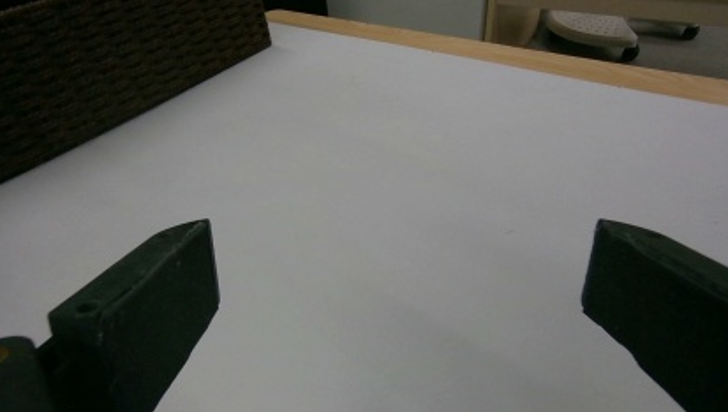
[request] I need to know: is point (575, 124) nearer the camera than point (716, 379) is?
[reply] nope
[request] what is distance of point (224, 171) to the camera
Give it in cm. Leave out the unit.
[reply] 33.2
[request] Compare the depth of point (180, 203) and point (362, 291). Which is farther?
[reply] point (180, 203)
